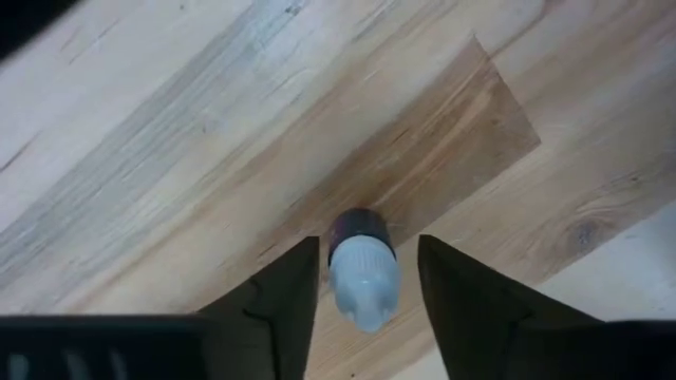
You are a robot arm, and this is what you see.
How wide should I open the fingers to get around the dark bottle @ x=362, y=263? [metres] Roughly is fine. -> ~0.02 m
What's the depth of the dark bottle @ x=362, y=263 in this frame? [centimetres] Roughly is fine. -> ~9 cm
